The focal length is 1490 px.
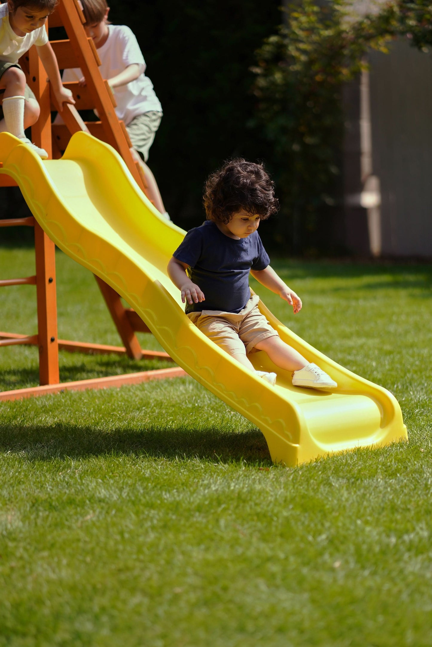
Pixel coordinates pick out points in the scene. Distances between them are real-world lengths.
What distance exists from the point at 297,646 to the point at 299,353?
414 centimetres

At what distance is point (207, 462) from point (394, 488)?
3.27ft

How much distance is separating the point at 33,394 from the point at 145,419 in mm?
1387

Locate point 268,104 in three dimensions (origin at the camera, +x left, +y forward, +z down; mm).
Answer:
(-902, 25328, -3741)

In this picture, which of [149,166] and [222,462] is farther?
[149,166]

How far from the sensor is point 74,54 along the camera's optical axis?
987 cm

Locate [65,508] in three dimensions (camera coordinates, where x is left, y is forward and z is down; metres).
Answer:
(0.56, 5.48, 0.68)

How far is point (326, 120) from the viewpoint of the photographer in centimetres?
2455

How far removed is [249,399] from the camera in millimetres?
6578

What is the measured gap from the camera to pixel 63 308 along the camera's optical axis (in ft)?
55.3

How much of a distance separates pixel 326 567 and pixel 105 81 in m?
6.19

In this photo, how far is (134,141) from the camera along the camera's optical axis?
11.6 metres

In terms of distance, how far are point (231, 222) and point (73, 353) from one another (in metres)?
5.29

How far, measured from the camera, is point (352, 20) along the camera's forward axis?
23875mm

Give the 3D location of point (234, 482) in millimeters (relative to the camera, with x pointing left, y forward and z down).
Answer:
(-72, 5879, 628)

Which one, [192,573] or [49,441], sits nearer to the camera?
[192,573]

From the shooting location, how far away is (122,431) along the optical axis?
300 inches

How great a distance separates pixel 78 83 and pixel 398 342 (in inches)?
144

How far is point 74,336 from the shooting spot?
13930mm

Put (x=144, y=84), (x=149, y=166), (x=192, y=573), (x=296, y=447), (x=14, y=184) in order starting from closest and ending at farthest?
(x=192, y=573), (x=296, y=447), (x=14, y=184), (x=144, y=84), (x=149, y=166)

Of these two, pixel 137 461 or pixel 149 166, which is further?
pixel 149 166

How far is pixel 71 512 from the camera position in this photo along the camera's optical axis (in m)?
5.37

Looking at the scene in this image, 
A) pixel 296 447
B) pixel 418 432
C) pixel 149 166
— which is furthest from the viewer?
pixel 149 166
